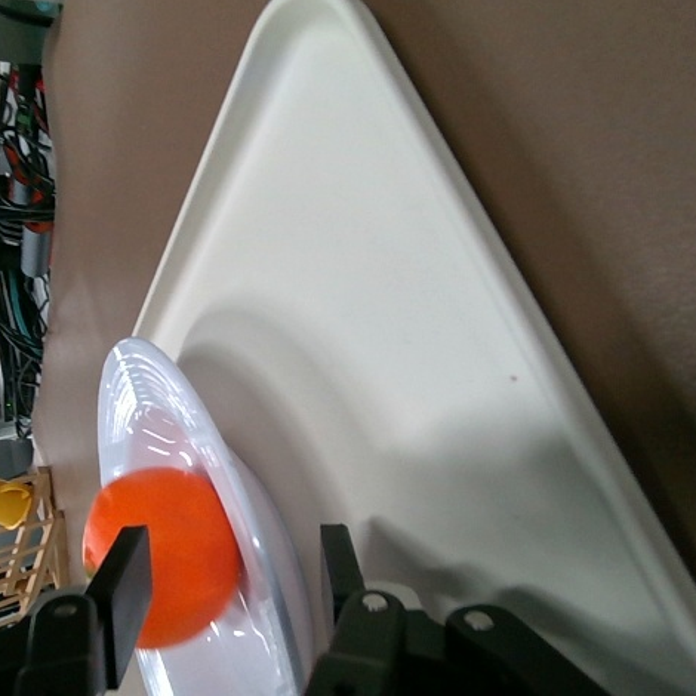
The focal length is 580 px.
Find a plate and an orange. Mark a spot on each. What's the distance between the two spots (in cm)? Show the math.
Plate: at (142, 430), depth ≈ 26.5 cm
Orange: at (165, 556), depth ≈ 19.5 cm
Difference in the image plane ≈ 4.0 cm
Depth difference = 26.5 − 19.5 = 7.0 cm
Total distance = √(difference in the image plane² + depth difference²) = √(4.0² + 7.0²) = 8.1 cm
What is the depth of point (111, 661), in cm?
12.2
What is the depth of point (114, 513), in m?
0.21
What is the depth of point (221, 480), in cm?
18.1
